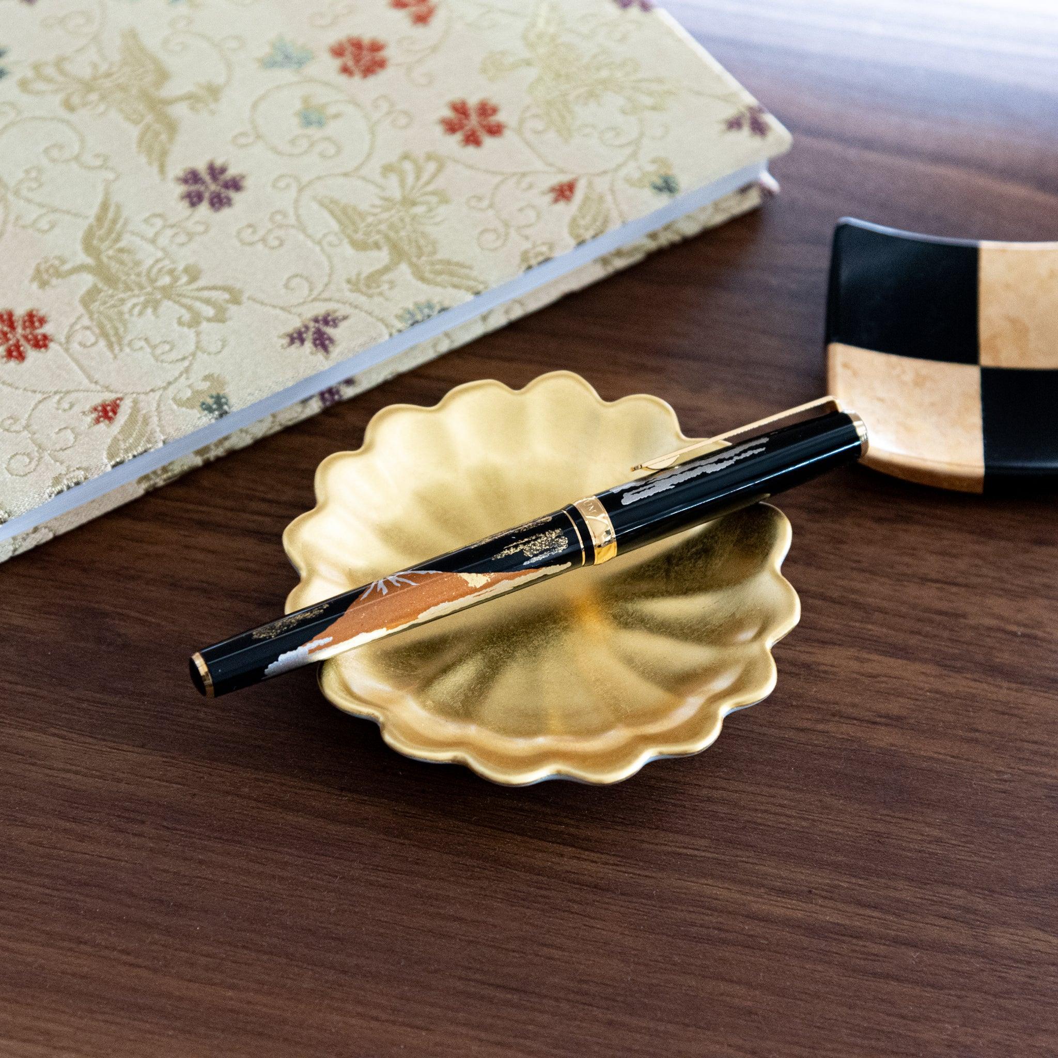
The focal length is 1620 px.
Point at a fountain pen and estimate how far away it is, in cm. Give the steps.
Pixel: (539, 547)
Edges: (195, 679), (861, 425)
Size in pixels = √((861 − 195)² + (679 − 425)²) = 713 px
Real size ≈ 13.2 cm
Depth = focal length × real size ÷ size in pixels = 1620 × 13.2 ÷ 713 = 30.0 cm
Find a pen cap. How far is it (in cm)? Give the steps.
Pixel: (731, 477)
Edges: (612, 522), (865, 429)
Size in pixels = √((865 − 612)² + (522 − 429)²) = 270 px
Real size ≈ 5.1 cm
Depth = focal length × real size ÷ size in pixels = 1620 × 5.1 ÷ 270 = 30.6 cm
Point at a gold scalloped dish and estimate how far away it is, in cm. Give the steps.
Pixel: (550, 634)
Edges: (317, 498), (770, 685)
Size in pixels = √((770 − 317)² + (685 − 498)²) = 490 px
Real size ≈ 9.3 cm
Depth = focal length × real size ÷ size in pixels = 1620 × 9.3 ÷ 490 = 30.7 cm
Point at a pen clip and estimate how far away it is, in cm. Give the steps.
Pixel: (735, 433)
Edges: (634, 469), (837, 399)
Size in pixels = √((837 − 634)² + (469 − 399)²) = 215 px
Real size ≈ 4.2 cm
Depth = focal length × real size ÷ size in pixels = 1620 × 4.2 ÷ 215 = 31.6 cm
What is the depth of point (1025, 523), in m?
0.338
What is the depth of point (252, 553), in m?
0.331
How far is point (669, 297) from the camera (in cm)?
37.6
